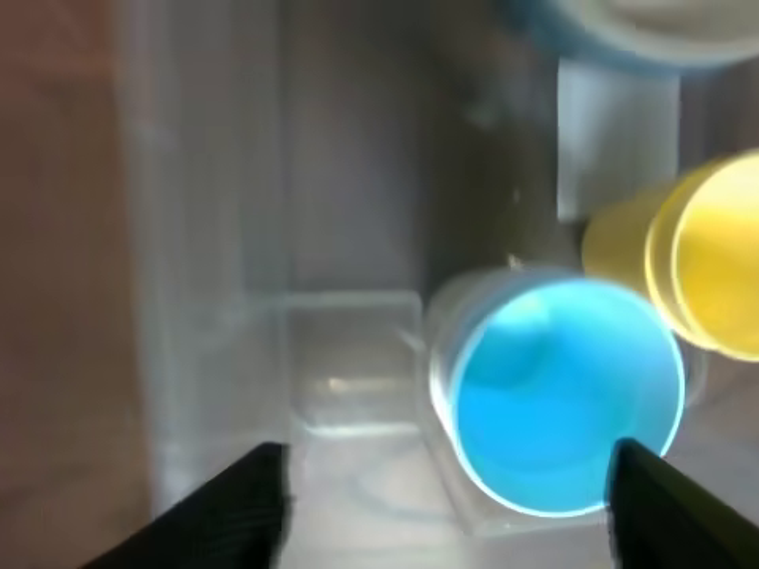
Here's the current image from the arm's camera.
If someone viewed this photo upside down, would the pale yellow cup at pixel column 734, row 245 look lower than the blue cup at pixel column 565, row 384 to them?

yes

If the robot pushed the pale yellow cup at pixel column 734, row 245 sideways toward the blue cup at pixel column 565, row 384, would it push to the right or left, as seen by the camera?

left

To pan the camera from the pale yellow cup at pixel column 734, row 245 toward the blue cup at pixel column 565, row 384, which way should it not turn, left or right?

right

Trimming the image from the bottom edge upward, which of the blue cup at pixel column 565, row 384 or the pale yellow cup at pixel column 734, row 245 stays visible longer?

the pale yellow cup

